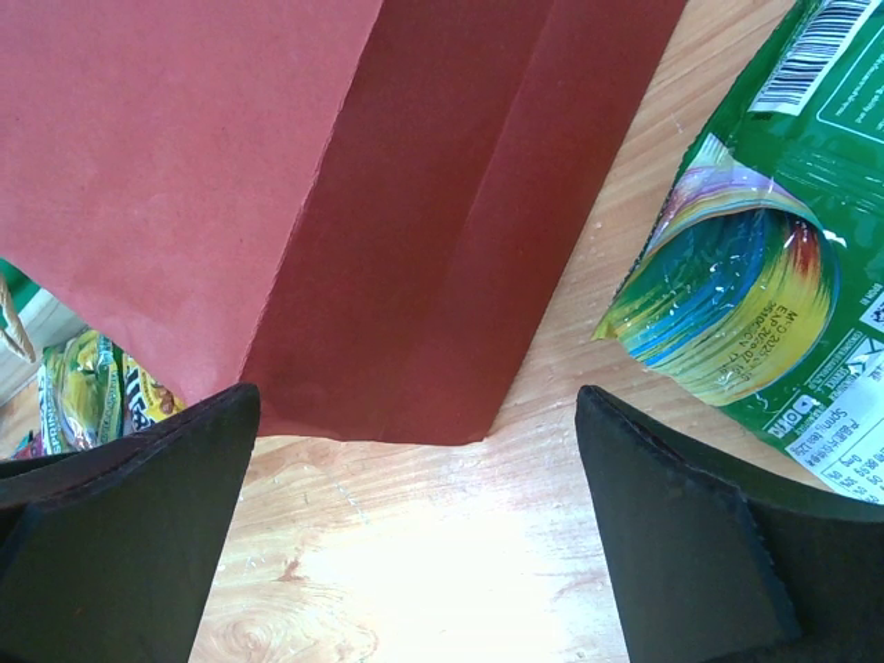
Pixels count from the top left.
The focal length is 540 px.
To get the green curled packet seen at [746, 276] centred in the shot as soon as possible, should the camera turn right or left?
right

Should a person facing the camera turn right to look at the green curled packet seen at [746, 276]?
no

